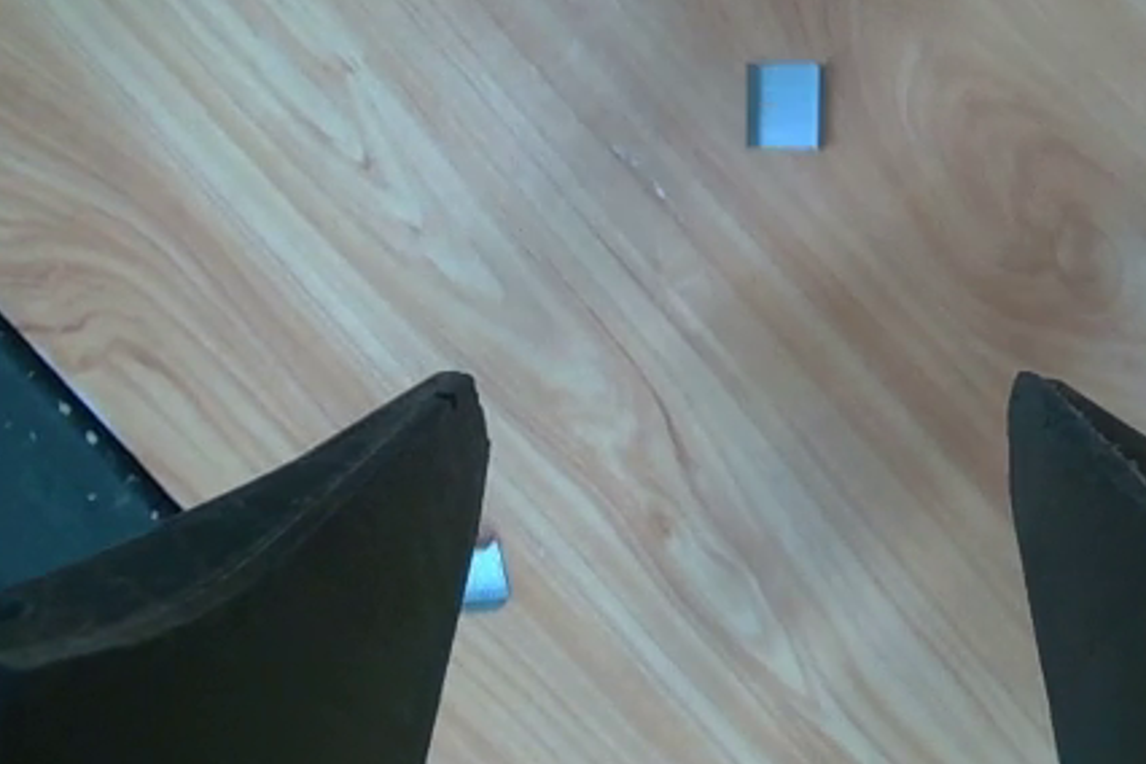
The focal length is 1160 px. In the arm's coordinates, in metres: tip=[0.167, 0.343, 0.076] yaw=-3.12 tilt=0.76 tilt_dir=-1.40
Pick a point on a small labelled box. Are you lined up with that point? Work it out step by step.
Small labelled box: pixel (784, 84)
Spot straight below the gripper: (766, 324)
Offset right in the picture ~ 0.004 m
Offset up in the picture ~ 0.043 m
Picture right, in the arm's axes = (cos(yaw), sin(yaw)) = (cos(-3.12), sin(-3.12)) = (-1.000, -0.022)
Picture up, in the arm's axes = (-sin(yaw), cos(yaw)) = (0.022, -1.000)
Move = offset right * picture right + offset up * picture up = 0.004 * (-1.000, -0.022) + 0.043 * (0.022, -1.000) = (-0.003, -0.043) m
New position = tip + move = (0.167, 0.343) + (-0.003, -0.043) = (0.164, 0.300) m
Distance to move = sqrt((-0.003)**2 + (-0.043)**2) = 0.043 m
Lined up (within 0.02 m)? 0.043 >= 0.02, so no
